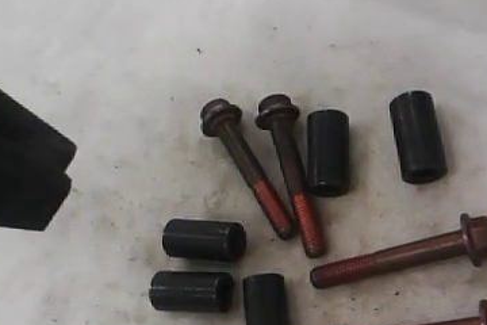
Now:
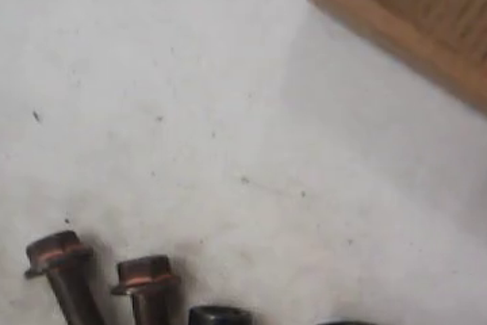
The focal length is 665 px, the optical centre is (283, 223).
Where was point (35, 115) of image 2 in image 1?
[198, 50]
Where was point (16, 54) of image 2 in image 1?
[183, 21]
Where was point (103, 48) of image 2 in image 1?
[235, 1]
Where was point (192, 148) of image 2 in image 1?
[297, 39]
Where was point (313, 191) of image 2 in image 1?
[377, 39]
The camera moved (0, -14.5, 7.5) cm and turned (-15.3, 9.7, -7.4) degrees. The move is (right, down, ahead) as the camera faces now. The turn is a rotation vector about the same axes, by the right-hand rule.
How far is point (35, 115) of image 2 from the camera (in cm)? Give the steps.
Same point in image 1: (198, 50)
Lens distortion: small
With the camera's turn undone = (198, 50) rotated by (15.3, -9.7, 7.4) degrees = (102, -190)
Disparity in y = -190 − 115 = -305 px
Pixels from centre = -190 − 223 = -413 px
Depth = (focal length × move down − pixels from centre × move ahead) / disparity = (665 × (-14.5) − (-413) × 7.5) / (-305) = (-9642.5 − (-3097.5)) / (-305) = -6545 / (-305) = 21.5 cm
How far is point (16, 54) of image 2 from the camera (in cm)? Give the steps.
Same point in image 1: (183, 21)
Lens distortion: small
With the camera's turn undone = (183, 21) rotated by (15.3, -9.7, 7.4) degrees = (86, -232)
Disparity in y = -232 − 54 = -286 px
Pixels from centre = -232 − 223 = -455 px
Depth = (focal length × move down − pixels from centre × move ahead) / disparity = (665 × (-14.5) − (-455) × 7.5) / (-286) = (-9642.5 − (-3412.5)) / (-286) = -6230 / (-286) = 21.8 cm
